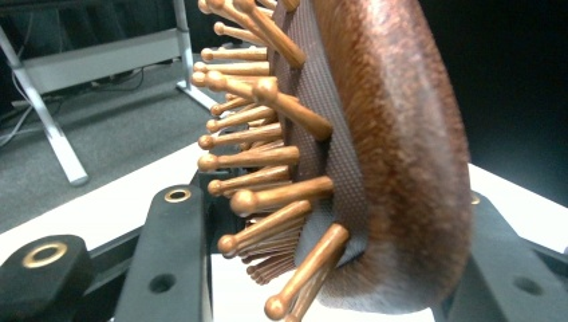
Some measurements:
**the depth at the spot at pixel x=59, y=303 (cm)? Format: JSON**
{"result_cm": 5.5}

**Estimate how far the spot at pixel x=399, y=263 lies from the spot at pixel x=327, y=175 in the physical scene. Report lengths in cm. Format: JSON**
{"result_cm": 2.6}

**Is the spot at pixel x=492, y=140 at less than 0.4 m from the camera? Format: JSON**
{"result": false}

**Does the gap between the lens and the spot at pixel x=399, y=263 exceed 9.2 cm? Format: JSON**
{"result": false}

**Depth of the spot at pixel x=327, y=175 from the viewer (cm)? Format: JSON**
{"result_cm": 7.0}

